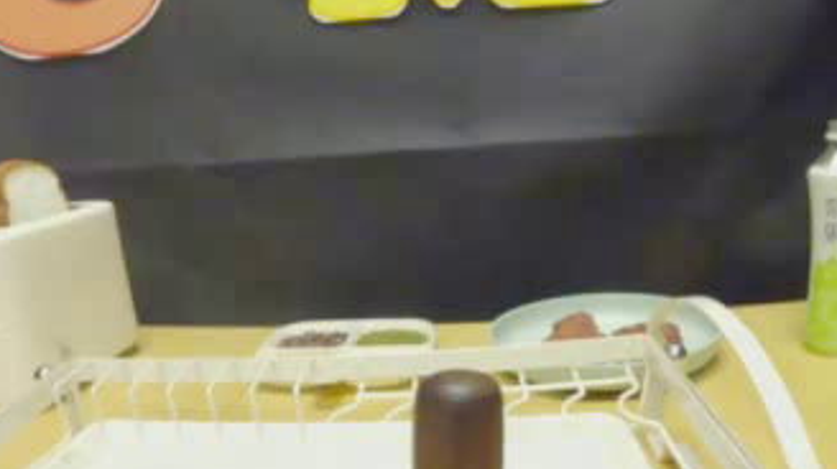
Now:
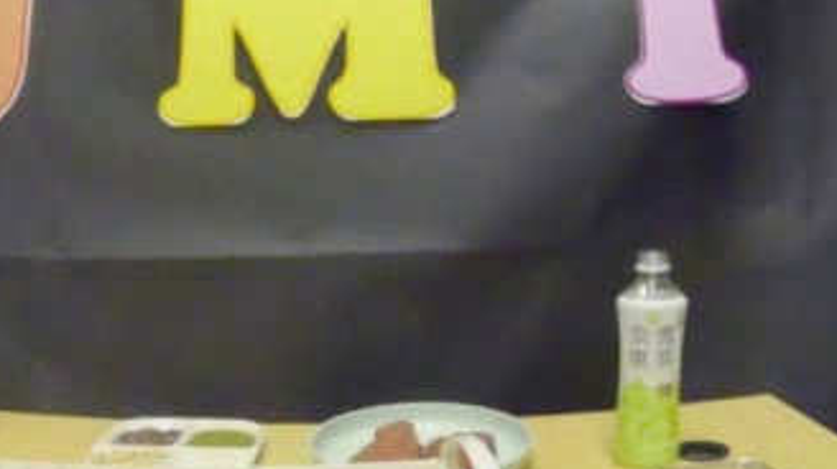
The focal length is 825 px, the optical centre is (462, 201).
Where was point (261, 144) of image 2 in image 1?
[418, 35]
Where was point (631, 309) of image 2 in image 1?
[824, 180]
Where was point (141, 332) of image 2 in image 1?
[304, 236]
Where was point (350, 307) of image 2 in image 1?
[523, 201]
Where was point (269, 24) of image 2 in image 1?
out of view
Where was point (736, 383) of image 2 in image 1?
out of view
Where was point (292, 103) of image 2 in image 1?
out of view
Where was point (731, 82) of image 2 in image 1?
out of view
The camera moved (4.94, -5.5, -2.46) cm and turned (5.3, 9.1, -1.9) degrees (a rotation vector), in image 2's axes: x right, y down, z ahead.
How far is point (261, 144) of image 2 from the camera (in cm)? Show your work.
In image 1: (418, 35)
Lens distortion: too large to triangulate
Estimated depth ~ 91.0 cm
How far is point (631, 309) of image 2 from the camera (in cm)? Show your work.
In image 1: (824, 180)
Lens distortion: too large to triangulate
Estimated depth ~ 67.9 cm
